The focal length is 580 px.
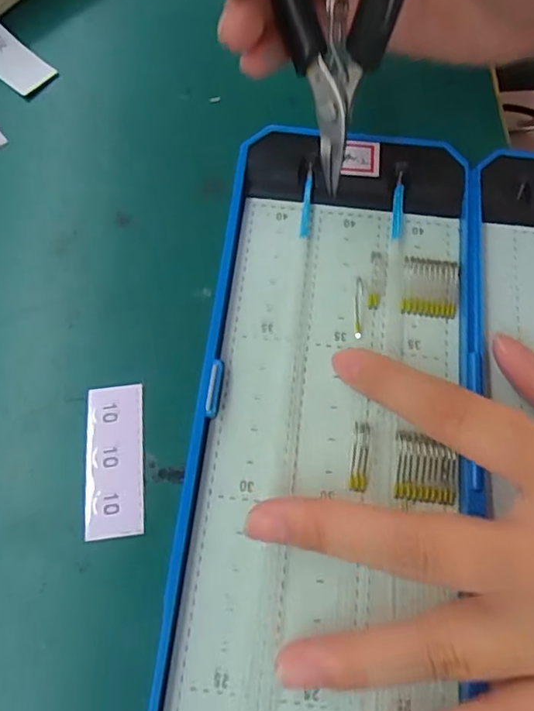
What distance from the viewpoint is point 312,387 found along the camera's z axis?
20.0 cm

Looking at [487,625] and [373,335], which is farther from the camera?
[373,335]

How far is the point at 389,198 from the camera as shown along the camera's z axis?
0.688 ft

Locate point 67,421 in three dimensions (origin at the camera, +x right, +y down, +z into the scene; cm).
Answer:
(-6.7, 1.9, 20.3)

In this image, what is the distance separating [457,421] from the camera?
16.5 centimetres

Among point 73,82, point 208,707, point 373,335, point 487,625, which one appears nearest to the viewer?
point 487,625

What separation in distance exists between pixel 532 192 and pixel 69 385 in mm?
182

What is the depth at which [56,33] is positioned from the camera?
0.788 ft

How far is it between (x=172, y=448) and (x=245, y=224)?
83 millimetres

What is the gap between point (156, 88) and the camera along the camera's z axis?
23.6 centimetres

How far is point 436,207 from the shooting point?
209 mm

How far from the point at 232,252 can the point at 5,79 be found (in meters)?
0.129

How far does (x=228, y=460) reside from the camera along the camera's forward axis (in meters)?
0.196

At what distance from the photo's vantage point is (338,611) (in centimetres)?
18.6

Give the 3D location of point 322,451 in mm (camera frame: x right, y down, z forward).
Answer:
(18, 29, 196)

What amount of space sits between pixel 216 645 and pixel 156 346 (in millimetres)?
92

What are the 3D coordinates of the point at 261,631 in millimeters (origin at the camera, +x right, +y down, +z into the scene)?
(-1, 76, 186)

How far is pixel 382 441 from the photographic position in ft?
0.640

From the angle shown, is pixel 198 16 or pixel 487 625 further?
pixel 198 16

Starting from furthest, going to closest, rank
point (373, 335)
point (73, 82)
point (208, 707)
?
point (73, 82)
point (373, 335)
point (208, 707)

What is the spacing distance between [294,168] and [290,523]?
0.406ft

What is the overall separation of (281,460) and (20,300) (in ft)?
0.364
